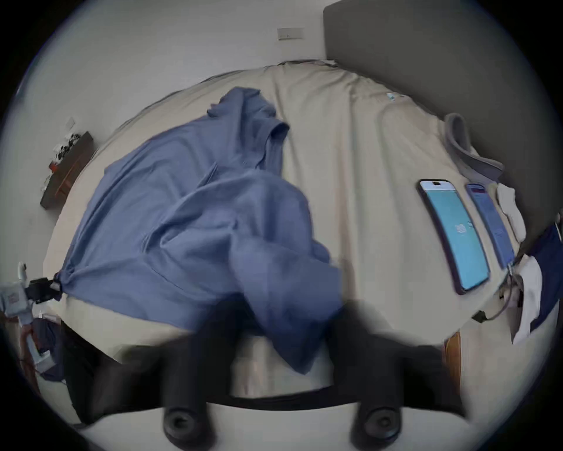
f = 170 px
From the lens, the spot at <262, 141> is about 23.2 centimeters away.
The camera is separated from the spot at <415, 219> by 15.5 centimeters.
The z-distance from the camera to the spot at <308, 199> is 18.2 centimeters.
